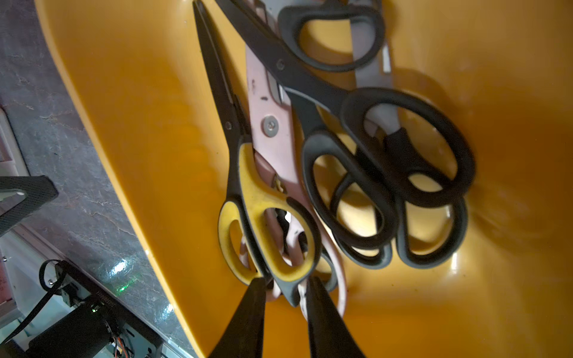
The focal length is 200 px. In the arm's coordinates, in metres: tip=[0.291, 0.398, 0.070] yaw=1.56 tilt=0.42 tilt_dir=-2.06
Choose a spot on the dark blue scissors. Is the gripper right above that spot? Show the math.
Dark blue scissors: at (283, 57)
Spot straight below the gripper: (298, 260)
Error right in the picture ≈ -0.014 m
Error up in the picture ≈ 0.101 m
Picture right, in the arm's axes = (cos(yaw), sin(yaw)) = (cos(1.56), sin(1.56)) = (0.011, 1.000)
Picture up, in the arm's axes = (-sin(yaw), cos(yaw)) = (-1.000, 0.011)
Move = error right · picture right + error up · picture up = -0.014 · (0.011, 1.000) + 0.101 · (-1.000, 0.011) = (-0.101, -0.013) m
Target = tip + move = (0.291, 0.398) + (-0.101, -0.013) = (0.190, 0.385) m
Distance to move = √((-0.101)² + (-0.013)²) = 0.102 m
Lined up (within 0.02 m)? 0.102 ≥ 0.02, so no
